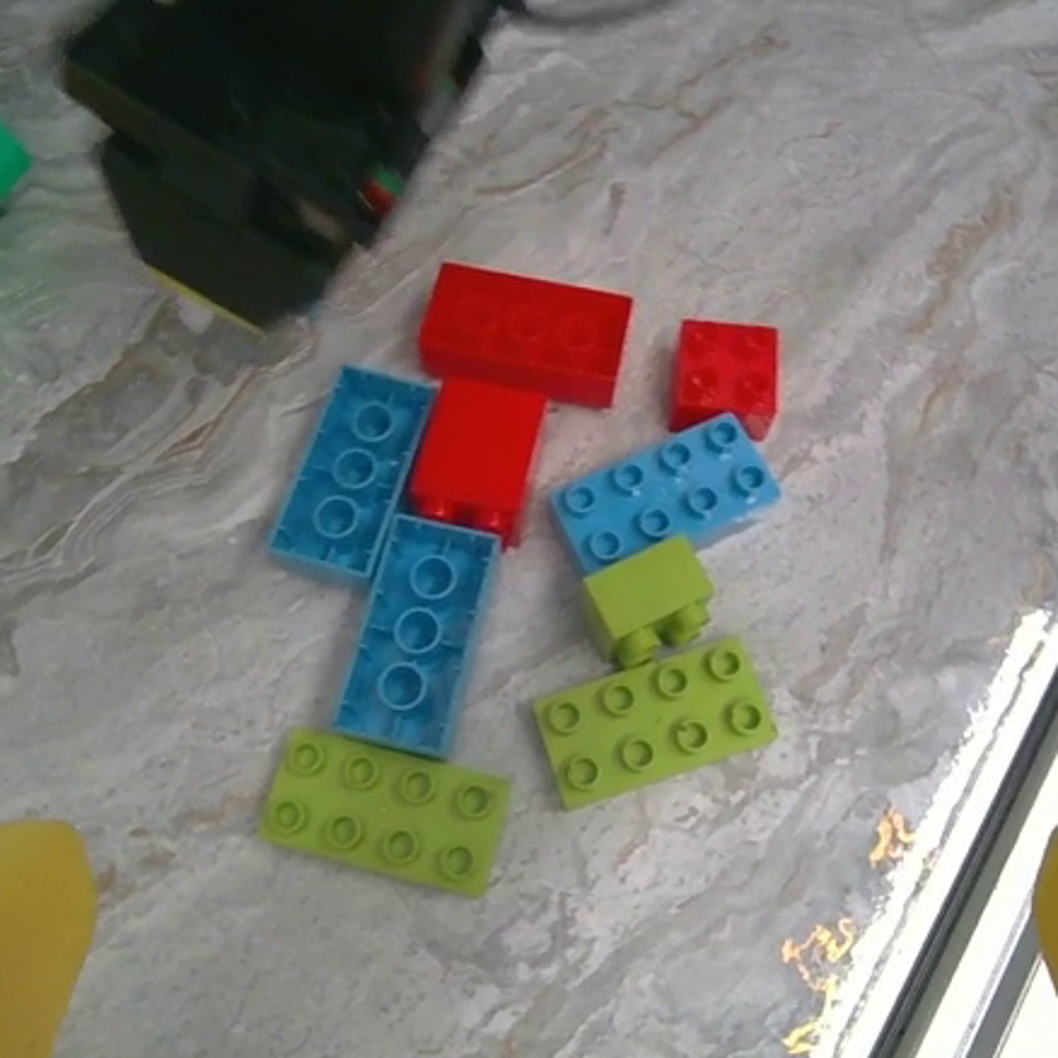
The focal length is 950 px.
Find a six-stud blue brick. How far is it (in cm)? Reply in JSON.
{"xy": [431, 590], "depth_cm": 27.5}
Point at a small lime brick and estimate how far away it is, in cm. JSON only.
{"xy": [646, 602], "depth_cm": 25.8}
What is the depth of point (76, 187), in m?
0.345
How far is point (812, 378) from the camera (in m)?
0.319
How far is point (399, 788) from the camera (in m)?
0.261
